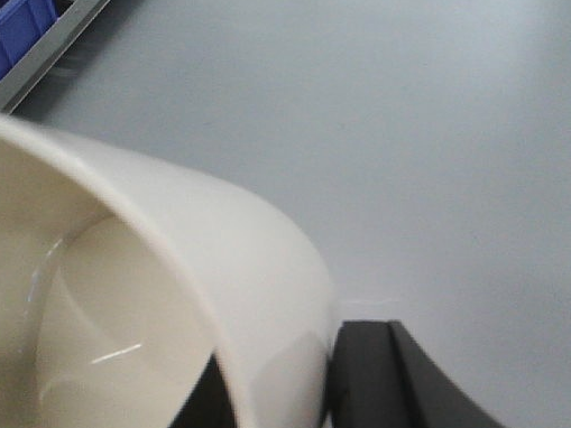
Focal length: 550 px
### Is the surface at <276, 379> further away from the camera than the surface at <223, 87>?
No.

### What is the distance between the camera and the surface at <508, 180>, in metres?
Somewhere near 1.40 m.

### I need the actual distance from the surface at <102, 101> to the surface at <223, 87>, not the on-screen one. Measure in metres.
Somewhere around 0.33 m.

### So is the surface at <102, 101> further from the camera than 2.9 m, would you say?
No.

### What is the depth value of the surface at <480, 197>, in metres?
Maybe 1.38 m.

